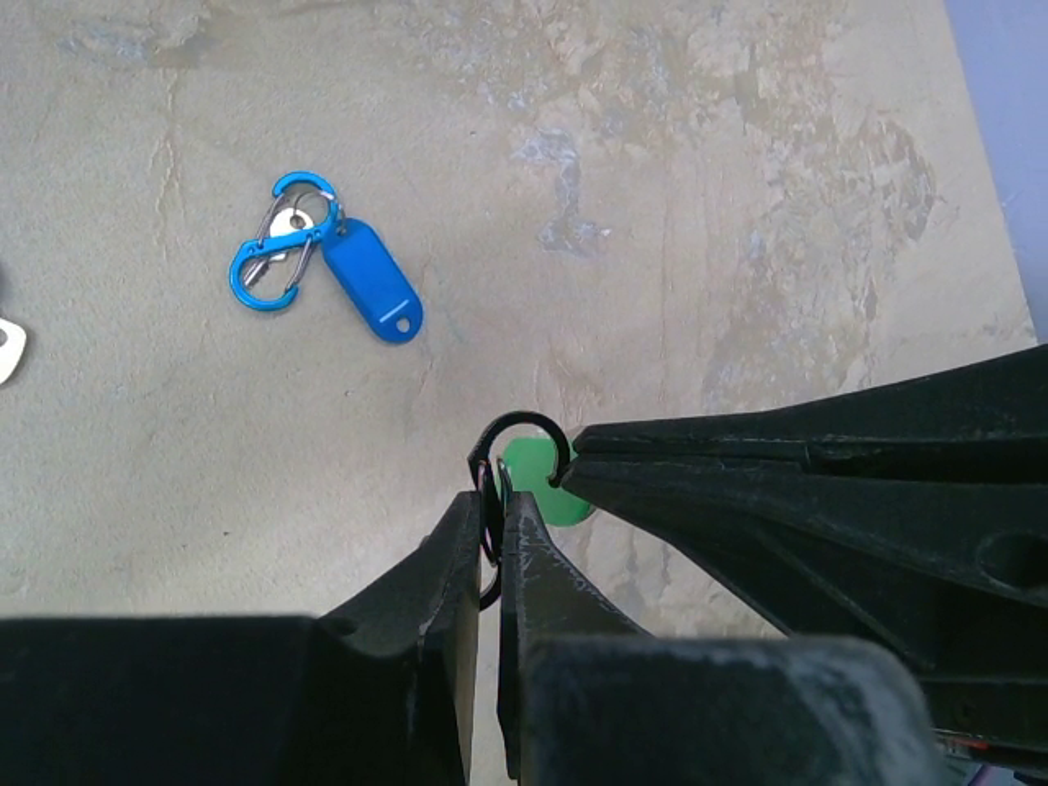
Suppose something hits the blue S-shaped metal clip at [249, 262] on the side opposite the green-tagged small key at [529, 457]. Does the blue S-shaped metal clip move right or left in the image? -> right
Trimming the picture from its right side, which would disappear sooner: the blue S-shaped metal clip or the green-tagged small key at [529, 457]? -> the green-tagged small key
If the picture were flipped upside down, would the blue-tagged key at [380, 290] be above the green-tagged small key at [529, 457]? -> no
Which wording, closer to or farther from, turns 'the blue-tagged key at [380, 290] is ___ the lens than the green-tagged small key at [529, 457]' into an incorrect statement? -> closer to
Stretching a string straight from the camera to each, which of the blue-tagged key at [380, 290] or the green-tagged small key at [529, 457] needs more string? -> the blue-tagged key
If a banner gradually covered the image from the bottom up, which of the green-tagged small key at [529, 457] or the blue S-shaped metal clip would be hidden first? -> the green-tagged small key
